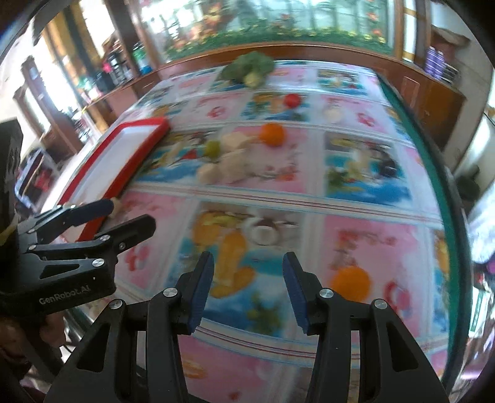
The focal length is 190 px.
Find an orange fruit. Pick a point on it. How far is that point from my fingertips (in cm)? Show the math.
Where the fingertips would meet: pixel (247, 259), depth ≈ 12.9 cm
Orange fruit: pixel (272, 135), depth ≈ 23.7 cm
Ahead = object depth - fingertip depth = 23.7 - 12.9 = 10.8 cm
Right of the fingertips ≈ 3.4 cm
Down from the fingertips ≈ -13.1 cm
Total distance = sqrt(ahead^2 + right^2 + down^2) = sqrt(10.8^2 + 3.4^2 + (-13.1)^2) = 17.3 cm
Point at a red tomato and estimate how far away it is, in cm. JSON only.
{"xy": [291, 99], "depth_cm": 28.8}
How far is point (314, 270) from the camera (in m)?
0.157
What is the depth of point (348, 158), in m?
0.220
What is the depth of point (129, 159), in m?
0.257
